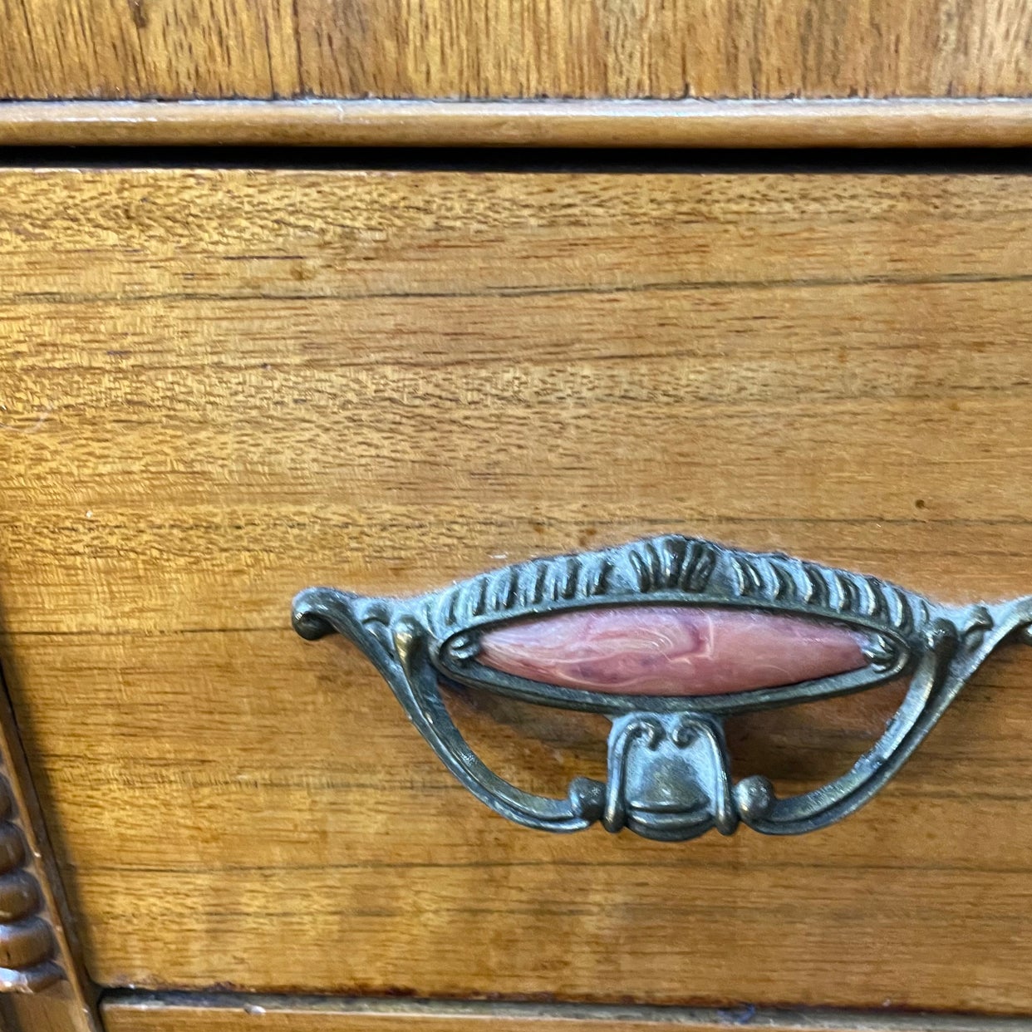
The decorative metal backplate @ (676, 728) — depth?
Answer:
Maybe 25.7 centimeters.
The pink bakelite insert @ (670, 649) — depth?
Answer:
Maybe 24.8 centimeters.
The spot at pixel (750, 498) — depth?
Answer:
Maybe 24.8 centimeters.
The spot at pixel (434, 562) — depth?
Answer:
Maybe 25.4 centimeters.
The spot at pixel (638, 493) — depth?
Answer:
Maybe 24.8 centimeters.
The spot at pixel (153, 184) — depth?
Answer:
Maybe 23.2 centimeters.
